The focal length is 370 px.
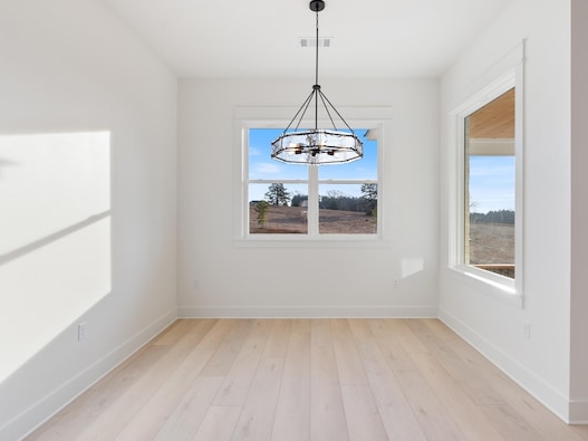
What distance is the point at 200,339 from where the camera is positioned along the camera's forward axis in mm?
3750

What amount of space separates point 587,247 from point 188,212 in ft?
12.6

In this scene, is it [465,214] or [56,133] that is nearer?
[56,133]

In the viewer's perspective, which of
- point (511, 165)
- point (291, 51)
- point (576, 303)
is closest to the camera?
point (576, 303)

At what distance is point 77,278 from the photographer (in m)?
2.63

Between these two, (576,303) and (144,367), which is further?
(144,367)

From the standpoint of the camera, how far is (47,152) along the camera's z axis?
7.73 ft

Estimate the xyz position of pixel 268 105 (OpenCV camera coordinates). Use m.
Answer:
(-0.30, -1.38, 4.43)

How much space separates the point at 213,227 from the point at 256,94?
1.68 m

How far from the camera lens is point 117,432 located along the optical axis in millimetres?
2189

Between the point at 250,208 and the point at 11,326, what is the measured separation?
2842 millimetres

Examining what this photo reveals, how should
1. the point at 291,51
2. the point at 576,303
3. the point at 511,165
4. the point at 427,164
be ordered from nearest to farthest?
1. the point at 576,303
2. the point at 511,165
3. the point at 291,51
4. the point at 427,164

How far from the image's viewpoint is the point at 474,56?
135 inches

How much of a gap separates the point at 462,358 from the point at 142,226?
125 inches

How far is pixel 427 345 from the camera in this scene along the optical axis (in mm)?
3508

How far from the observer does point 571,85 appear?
213 centimetres

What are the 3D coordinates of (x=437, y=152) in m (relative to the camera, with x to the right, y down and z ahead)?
(1.75, -0.83, 4.39)

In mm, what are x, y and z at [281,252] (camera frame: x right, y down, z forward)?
(-143, 390, 4498)

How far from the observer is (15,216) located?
211cm

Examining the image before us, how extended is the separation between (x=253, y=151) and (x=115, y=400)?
3.02 m

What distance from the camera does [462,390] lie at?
2.61 metres

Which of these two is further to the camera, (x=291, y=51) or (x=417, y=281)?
(x=417, y=281)

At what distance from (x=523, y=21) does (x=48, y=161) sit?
341 centimetres
